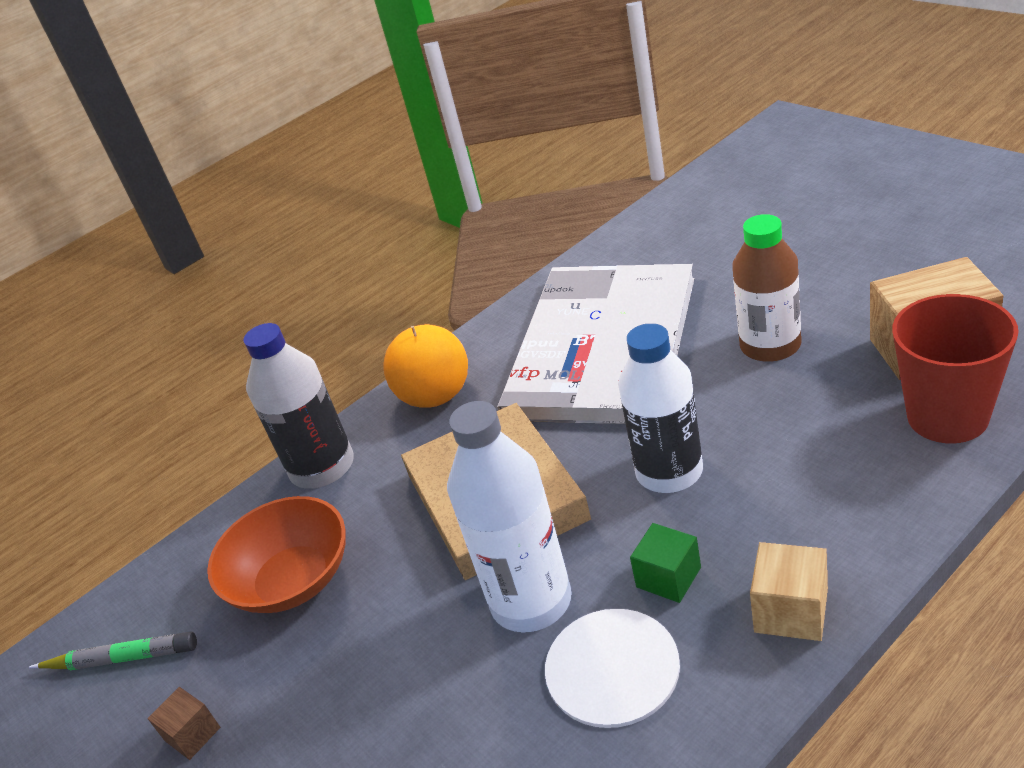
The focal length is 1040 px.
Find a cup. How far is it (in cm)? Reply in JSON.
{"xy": [952, 388], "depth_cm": 73.8}
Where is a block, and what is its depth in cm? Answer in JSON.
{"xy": [789, 591], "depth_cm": 66.0}
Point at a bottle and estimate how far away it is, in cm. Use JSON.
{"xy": [506, 522], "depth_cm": 66.2}
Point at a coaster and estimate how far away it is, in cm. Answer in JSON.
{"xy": [612, 668], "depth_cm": 69.1}
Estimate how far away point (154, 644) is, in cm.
78.0
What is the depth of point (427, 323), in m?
2.70
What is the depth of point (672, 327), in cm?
93.2
